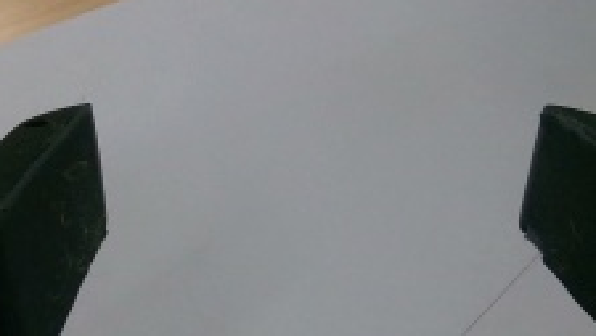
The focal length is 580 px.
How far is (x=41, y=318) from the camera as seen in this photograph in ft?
0.260

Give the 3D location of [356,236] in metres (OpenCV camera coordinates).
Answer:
(0.029, 0.035, 0.292)

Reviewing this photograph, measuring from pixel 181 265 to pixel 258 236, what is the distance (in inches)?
1.60

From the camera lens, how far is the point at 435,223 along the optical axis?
30.6 centimetres

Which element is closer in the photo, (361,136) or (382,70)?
(361,136)

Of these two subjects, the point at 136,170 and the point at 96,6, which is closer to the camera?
the point at 136,170

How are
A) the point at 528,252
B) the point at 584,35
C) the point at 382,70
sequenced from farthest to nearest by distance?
the point at 584,35
the point at 382,70
the point at 528,252

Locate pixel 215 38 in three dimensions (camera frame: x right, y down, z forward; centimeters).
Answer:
(-5.4, -8.5, 38.0)

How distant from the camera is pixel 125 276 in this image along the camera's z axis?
0.257 metres

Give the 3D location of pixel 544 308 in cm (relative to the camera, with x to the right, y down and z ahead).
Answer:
(12.1, 6.9, 28.3)

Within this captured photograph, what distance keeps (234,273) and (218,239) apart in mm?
20

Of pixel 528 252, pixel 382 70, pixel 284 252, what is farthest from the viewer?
pixel 382 70

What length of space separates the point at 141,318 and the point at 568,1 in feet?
1.408

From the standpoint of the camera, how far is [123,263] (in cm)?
26.2

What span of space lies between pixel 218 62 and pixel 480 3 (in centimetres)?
22.5

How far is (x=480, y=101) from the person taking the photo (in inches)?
14.98

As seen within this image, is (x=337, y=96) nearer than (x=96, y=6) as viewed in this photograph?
Yes

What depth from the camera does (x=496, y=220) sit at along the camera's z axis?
0.315 metres

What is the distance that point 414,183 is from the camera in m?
0.322

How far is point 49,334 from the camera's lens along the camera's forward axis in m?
0.082

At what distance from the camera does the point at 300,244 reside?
284mm

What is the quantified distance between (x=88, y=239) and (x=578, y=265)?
81mm

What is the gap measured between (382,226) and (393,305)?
0.045 m
